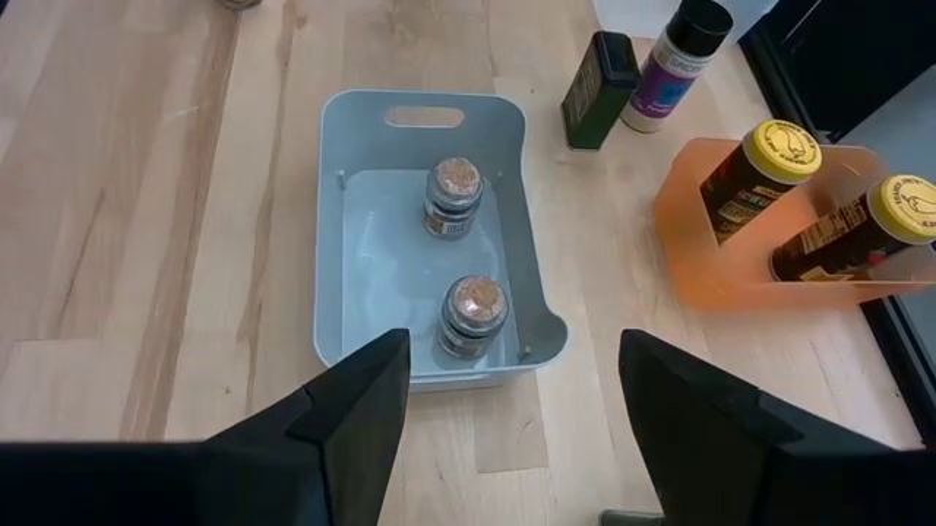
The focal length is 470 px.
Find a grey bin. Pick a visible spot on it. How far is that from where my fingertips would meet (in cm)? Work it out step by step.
Where the fingertips would meet: at (516, 345), depth ≈ 10.9 cm
Grey bin: at (388, 269), depth ≈ 34.9 cm
Forward = object depth - fingertip depth = 34.9 - 10.9 = 24.0 cm
Right of the fingertips ≈ -7.1 cm
Down from the fingertips ≈ -1.5 cm
Straight-line distance = √(forward² + right² + down²) = √(24.0² + (-7.1)² + (-1.5)²) = 25.1 cm
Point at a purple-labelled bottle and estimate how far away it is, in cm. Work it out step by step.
Pixel: (696, 29)
Opposite edges: (652, 51), (695, 78)
Size in pixels = √((695 - 652)² + (78 - 51)²) = 51 px
Physical size ≈ 4.3 cm
Distance from the camera = focal length × physical size / size in pixels = 470 × 4.3 / 51 = 39.6 cm
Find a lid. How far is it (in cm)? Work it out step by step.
Pixel: (784, 154)
Opposite edges: (754, 127), (811, 173)
Size in pixels = √((811 - 754)² + (173 - 127)²) = 73 px
Physical size ≈ 4.7 cm
Distance from the camera = focal length × physical size / size in pixels = 470 × 4.7 / 73 = 30.3 cm
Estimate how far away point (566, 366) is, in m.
0.339
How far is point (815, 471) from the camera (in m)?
0.053
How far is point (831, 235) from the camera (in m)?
0.354
